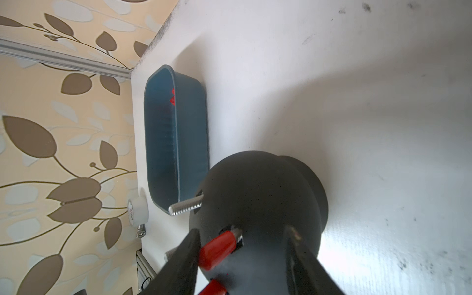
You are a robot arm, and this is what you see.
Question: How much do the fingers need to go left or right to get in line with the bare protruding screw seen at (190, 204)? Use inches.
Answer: 1.6 inches left

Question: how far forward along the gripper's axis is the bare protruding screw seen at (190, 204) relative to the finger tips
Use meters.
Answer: 0.034 meters

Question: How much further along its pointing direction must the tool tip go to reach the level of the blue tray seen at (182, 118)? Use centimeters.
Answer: 20.0 centimeters

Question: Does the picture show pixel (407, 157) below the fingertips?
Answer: no

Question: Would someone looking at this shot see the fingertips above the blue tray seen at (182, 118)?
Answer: no

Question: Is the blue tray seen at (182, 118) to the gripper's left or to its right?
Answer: left

